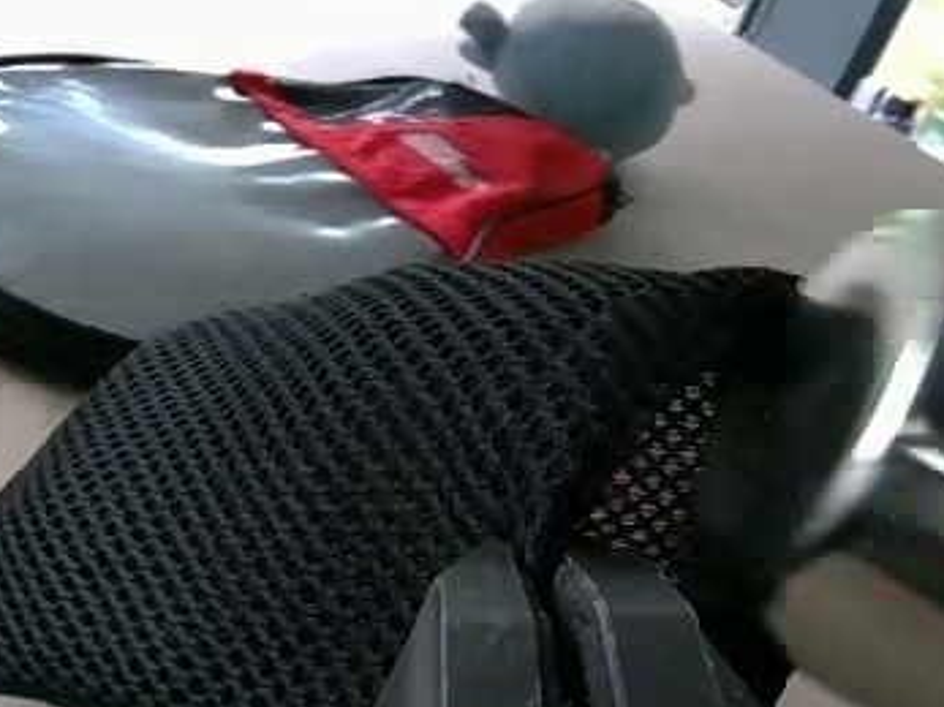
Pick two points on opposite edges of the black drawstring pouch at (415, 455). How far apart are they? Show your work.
Real span ≈ 10.2 cm
Edge pixels: (35, 699), (707, 269)
Span in the image = √((707 − 35)² + (699 − 269)²) = 798 px
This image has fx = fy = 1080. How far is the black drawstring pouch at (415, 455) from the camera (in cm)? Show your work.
Depth = focal length × real span / span in the image = 1080 × 10.2 / 798 = 13.8 cm
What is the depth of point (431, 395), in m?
0.123
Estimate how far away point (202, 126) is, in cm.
37.7
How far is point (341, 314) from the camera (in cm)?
14.0
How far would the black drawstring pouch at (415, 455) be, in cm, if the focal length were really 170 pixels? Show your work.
Depth = focal length × real span / span in the image = 170 × 10.2 / 798 = 2.2 cm
